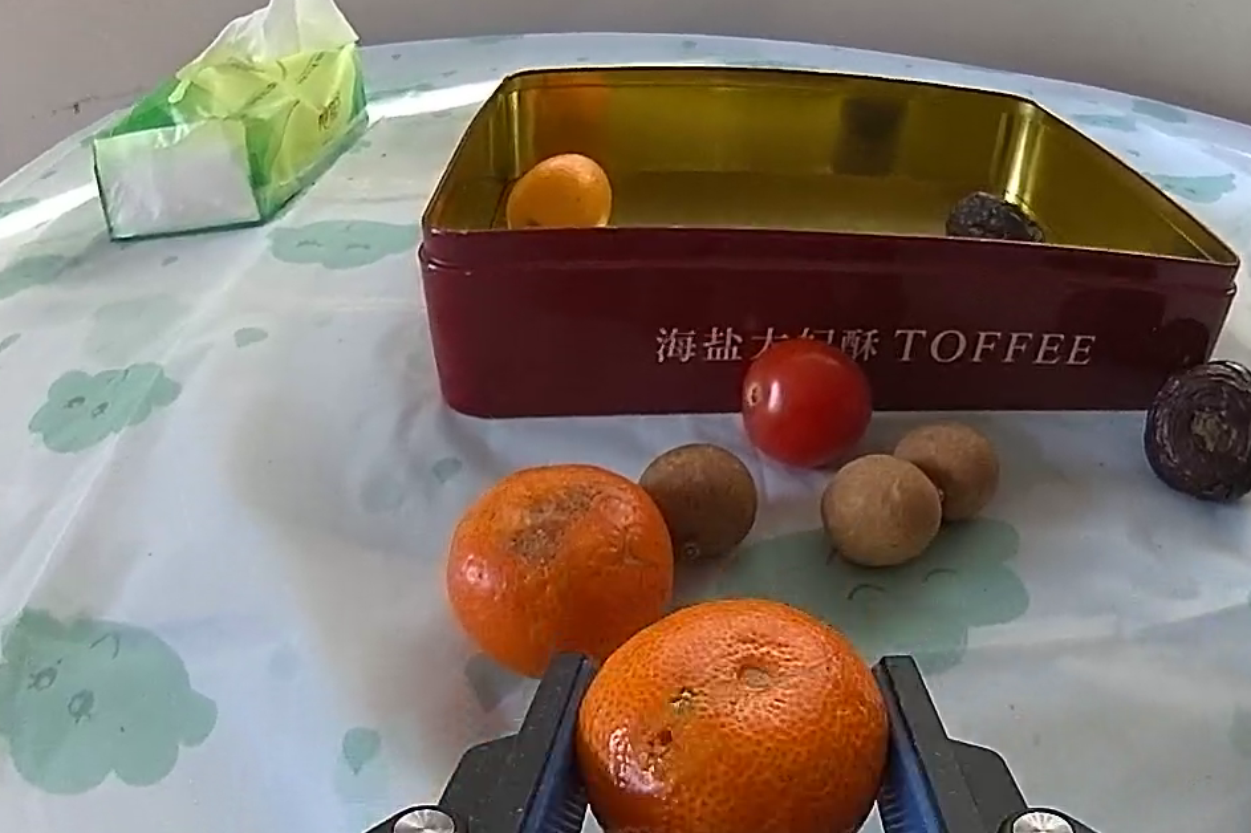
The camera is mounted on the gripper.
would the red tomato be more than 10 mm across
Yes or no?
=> Yes.
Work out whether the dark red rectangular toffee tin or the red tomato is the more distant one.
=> The dark red rectangular toffee tin.
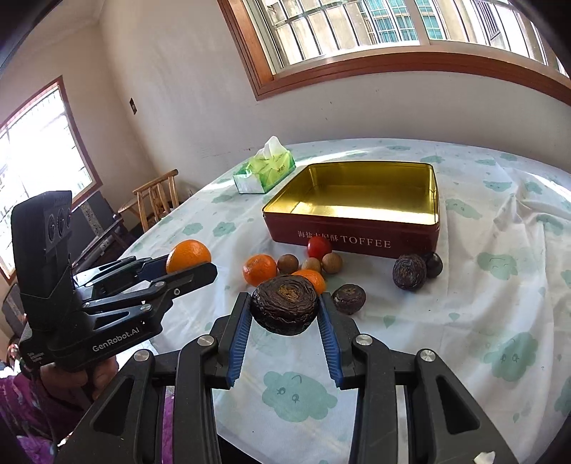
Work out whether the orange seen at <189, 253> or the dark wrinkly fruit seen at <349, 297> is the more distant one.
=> The dark wrinkly fruit.
